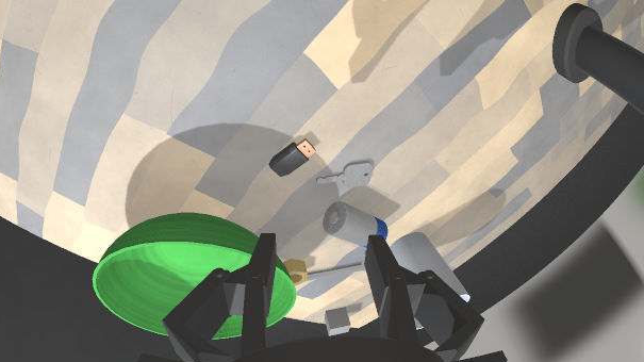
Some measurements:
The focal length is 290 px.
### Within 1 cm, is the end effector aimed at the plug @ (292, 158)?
no

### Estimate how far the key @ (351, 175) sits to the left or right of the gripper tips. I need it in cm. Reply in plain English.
To be in line with the key @ (351, 175), the fingertips should slide 3.1 cm right.

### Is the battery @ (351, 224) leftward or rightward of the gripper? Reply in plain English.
To line up with the battery @ (351, 224), the gripper must shift right.

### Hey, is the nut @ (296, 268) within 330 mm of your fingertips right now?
yes

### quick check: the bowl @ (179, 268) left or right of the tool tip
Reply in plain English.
The lateral correction needed for the bowl @ (179, 268) is to the left.

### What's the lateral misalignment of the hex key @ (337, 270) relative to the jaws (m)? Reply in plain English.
I need to move sideways to line up with the hex key @ (337, 270), and the move is 0.032 m right.

